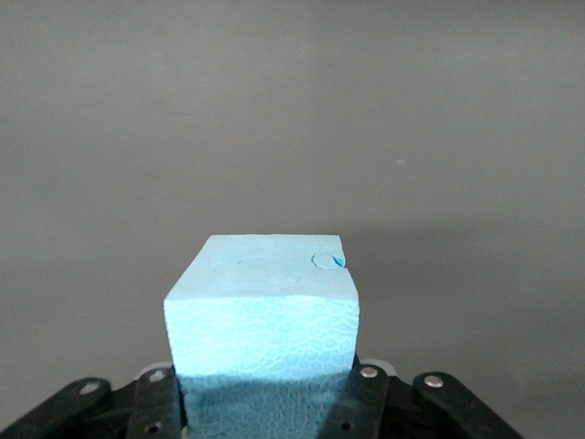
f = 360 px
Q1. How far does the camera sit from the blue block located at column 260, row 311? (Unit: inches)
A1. Close to 4.1 inches.

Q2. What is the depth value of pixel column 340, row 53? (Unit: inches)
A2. Approximately 19.3 inches.

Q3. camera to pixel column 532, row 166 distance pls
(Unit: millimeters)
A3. Somewhere near 539 millimeters.

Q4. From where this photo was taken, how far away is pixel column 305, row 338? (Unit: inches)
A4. The depth is 4.3 inches.

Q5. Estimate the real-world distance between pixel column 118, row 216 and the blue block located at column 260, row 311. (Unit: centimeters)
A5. Estimated: 49.3 centimeters.

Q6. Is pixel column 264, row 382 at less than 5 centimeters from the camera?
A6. no

